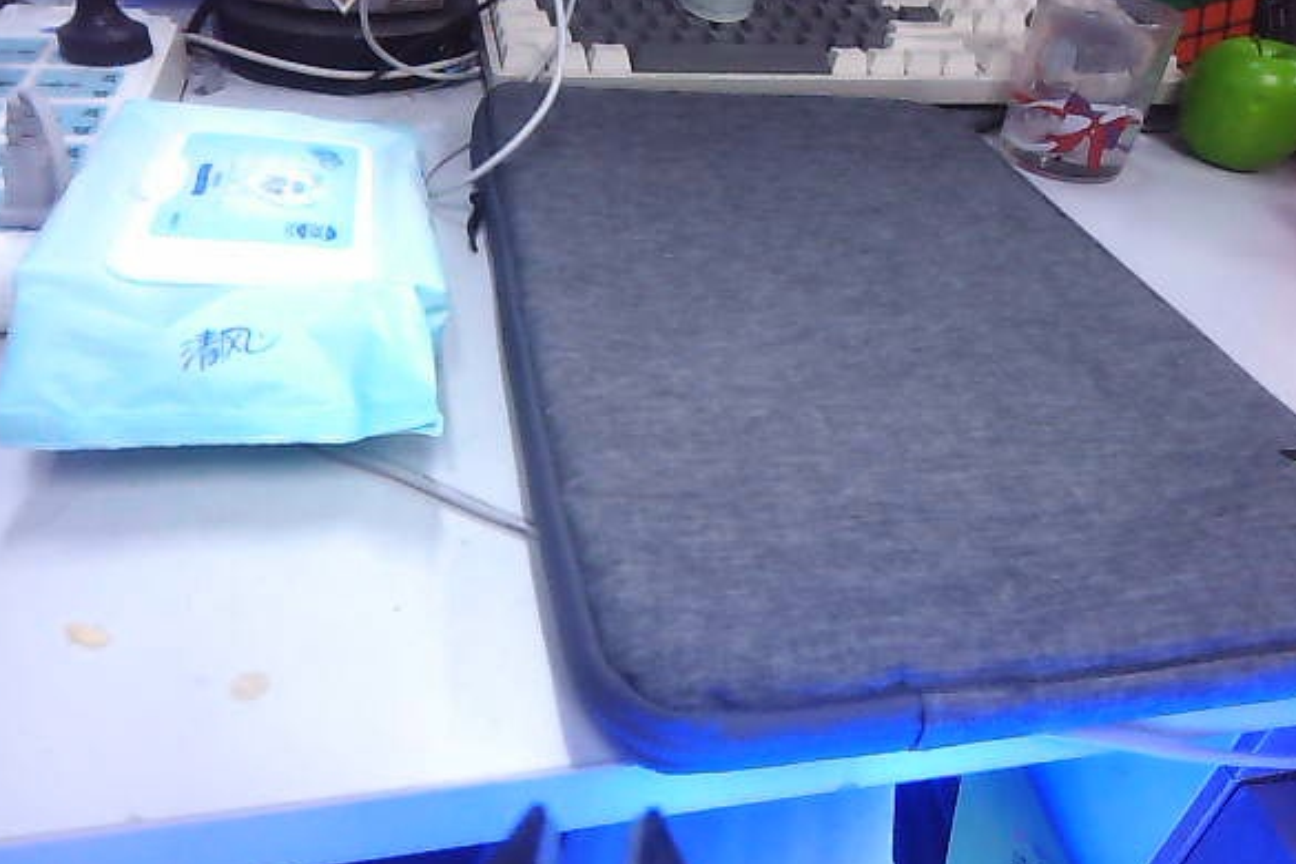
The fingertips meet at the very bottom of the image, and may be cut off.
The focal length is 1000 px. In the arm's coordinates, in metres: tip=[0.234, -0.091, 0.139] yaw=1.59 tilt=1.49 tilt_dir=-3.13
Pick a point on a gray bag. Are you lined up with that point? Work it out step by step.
Gray bag: pixel (896, 406)
Going straight down, the gripper lands: below the picture
Offset right in the picture ≈ 0.080 m
Offset up in the picture ≈ 0.220 m
Picture right, in the arm's axes = (cos(yaw), sin(yaw)) = (cos(1.59), sin(1.59)) = (-0.019, 1.000)
Picture up, in the arm's axes = (-sin(yaw), cos(yaw)) = (-1.000, -0.019)
Move = offset right * picture right + offset up * picture up = 0.080 * (-0.019, 1.000) + 0.220 * (-1.000, -0.019) = (-0.222, 0.076) m
Goal = tip + move = (0.234, -0.091) + (-0.222, 0.076) = (0.012, -0.015) m
Length of the move = sqrt((-0.222)^2 + 0.076^2) = 0.235 m
Lined up (within 0.02 m)? 0.235 >= 0.02, so no
